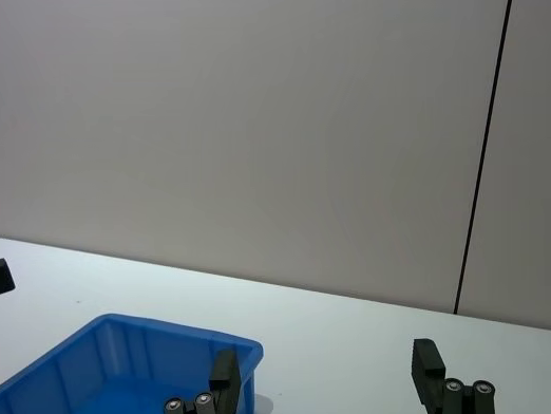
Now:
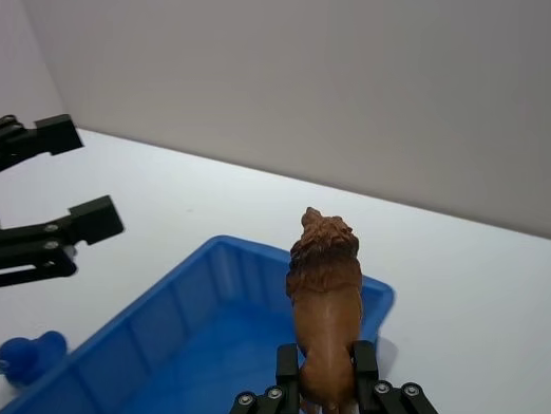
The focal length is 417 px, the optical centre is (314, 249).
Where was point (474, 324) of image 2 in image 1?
[337, 376]
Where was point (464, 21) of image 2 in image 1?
[310, 141]
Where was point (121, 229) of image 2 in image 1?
[12, 287]
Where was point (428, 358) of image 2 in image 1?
[298, 407]
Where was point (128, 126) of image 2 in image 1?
[11, 226]
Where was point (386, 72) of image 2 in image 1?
[256, 177]
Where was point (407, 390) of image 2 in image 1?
on the gripper
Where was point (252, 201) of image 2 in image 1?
[141, 290]
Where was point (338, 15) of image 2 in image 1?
[214, 133]
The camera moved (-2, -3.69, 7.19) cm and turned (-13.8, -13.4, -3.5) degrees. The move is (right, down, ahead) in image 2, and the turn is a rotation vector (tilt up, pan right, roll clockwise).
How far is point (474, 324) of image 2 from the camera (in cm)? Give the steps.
Same point in image 1: (337, 376)
Lens distortion: small
With the camera's turn undone = (337, 376) rotated by (13.8, 13.4, 3.5) degrees = (430, 278)
Shift in y = 278 - 324 = -46 px
Pixels from centre = 278 - 249 = 29 px
Depth = (focal length * move down - pixels from centre * move ahead) / shift = (417 * (-3.69) - 29 * 7.19) / (-46) = (-1538.73 - 208.51) / (-46) = -1747.24 / (-46) = 38.0 cm
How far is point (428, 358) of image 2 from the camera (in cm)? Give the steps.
Same point in image 1: (298, 407)
Lens distortion: small
With the camera's turn undone = (298, 407) rotated by (13.8, 13.4, 3.5) degrees = (389, 303)
Shift in y = 303 - 358 = -55 px
Pixels from centre = 303 - 249 = 54 px
Depth = (focal length * move down - pixels from centre * move ahead) / shift = (417 * (-3.69) - 54 * 7.19) / (-55) = (-1538.73 - 388.26) / (-55) = -1926.99 / (-55) = 35.0 cm
